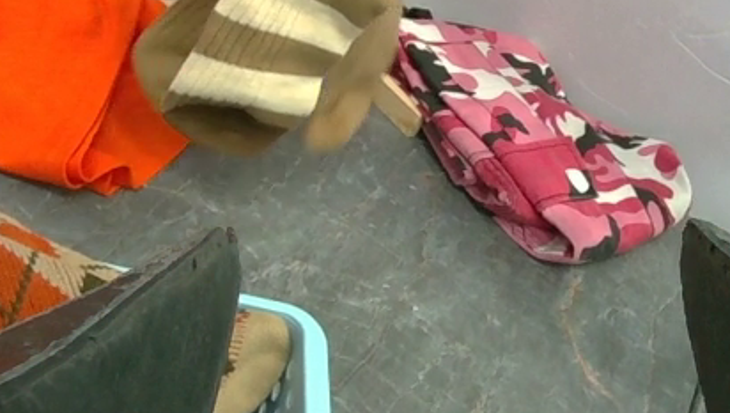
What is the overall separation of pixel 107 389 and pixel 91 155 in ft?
1.298

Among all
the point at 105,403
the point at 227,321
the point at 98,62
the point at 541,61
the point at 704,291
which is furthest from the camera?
the point at 541,61

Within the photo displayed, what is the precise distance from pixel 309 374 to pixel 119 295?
0.224 meters

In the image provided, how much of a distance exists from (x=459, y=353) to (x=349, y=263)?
0.305ft

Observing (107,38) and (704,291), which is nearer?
(704,291)

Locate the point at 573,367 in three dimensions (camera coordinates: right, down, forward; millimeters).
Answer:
(144, 111, 524)

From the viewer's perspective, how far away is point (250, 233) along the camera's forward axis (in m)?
0.502

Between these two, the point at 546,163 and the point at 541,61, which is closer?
the point at 546,163

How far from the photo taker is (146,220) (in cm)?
47.6

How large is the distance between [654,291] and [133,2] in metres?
0.472

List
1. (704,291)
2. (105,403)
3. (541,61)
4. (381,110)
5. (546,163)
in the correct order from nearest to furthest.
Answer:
(105,403), (704,291), (546,163), (381,110), (541,61)

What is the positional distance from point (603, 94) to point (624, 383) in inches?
15.57

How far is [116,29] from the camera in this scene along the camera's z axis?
535mm

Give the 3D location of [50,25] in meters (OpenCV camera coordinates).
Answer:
(-0.198, -0.116, 0.509)

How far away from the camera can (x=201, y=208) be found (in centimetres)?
50.1

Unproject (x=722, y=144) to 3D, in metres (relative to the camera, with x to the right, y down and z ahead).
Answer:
(0.383, -0.065, 0.777)

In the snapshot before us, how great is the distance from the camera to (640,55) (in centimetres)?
79.1

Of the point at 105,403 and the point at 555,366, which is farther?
the point at 555,366

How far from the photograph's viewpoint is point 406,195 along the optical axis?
60.1cm

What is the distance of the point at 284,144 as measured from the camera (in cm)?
59.0

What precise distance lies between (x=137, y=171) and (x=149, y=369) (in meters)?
0.403

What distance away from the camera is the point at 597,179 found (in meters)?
0.678

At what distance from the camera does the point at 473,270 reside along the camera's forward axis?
0.564m
